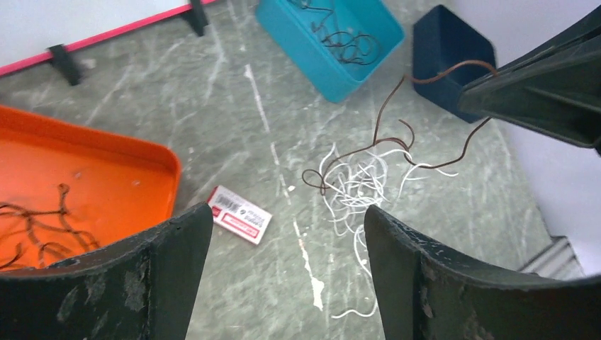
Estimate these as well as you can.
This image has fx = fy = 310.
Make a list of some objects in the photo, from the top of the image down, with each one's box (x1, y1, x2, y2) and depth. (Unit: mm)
1. teal plastic basket: [256, 0, 405, 103], 409 mm
2. black string: [288, 0, 381, 66], 522 mm
3. whiteboard: [454, 0, 601, 276], 676 mm
4. dark blue box: [412, 5, 496, 123], 654 mm
5. orange bin: [0, 106, 181, 270], 299 mm
6. white string: [319, 143, 431, 319], 443 mm
7. red and white box: [208, 186, 272, 244], 330 mm

